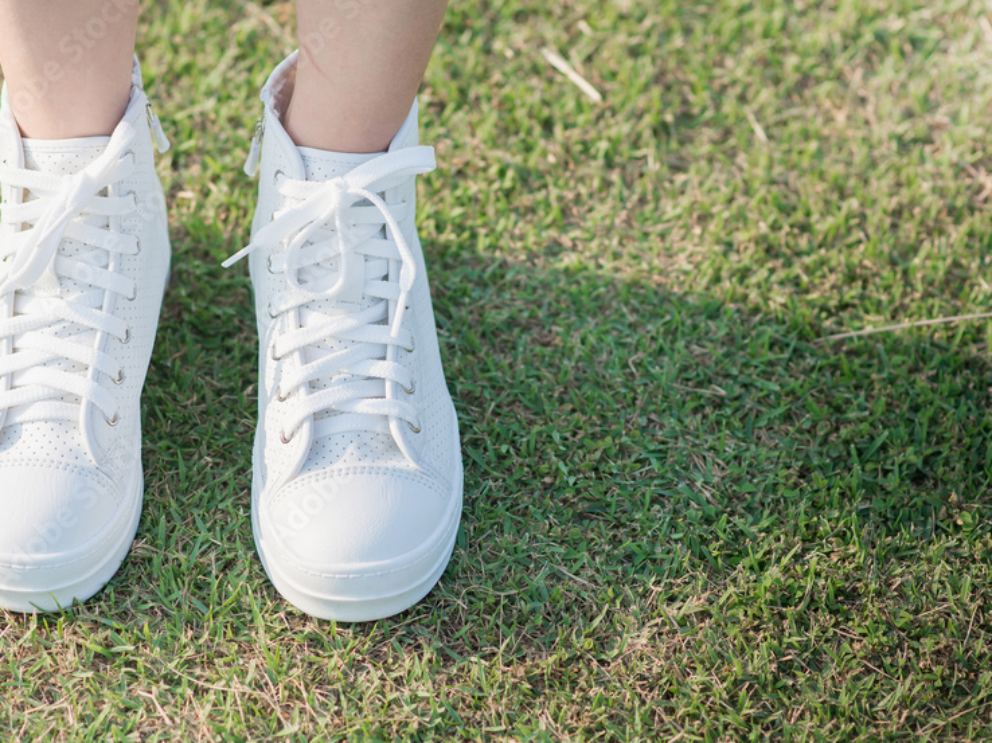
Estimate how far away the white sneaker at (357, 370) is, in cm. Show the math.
Opposite edges: (293, 54), (343, 620)
Real size parallel to the image plane ≈ 27.4 cm
Size in pixels = √((343 − 293)² + (620 − 54)²) = 568 px
Focal length ≈ 2230 px
Distance from the camera = focal length × real size ÷ size in pixels = 2230 × 27.4 ÷ 568 = 107.6 cm
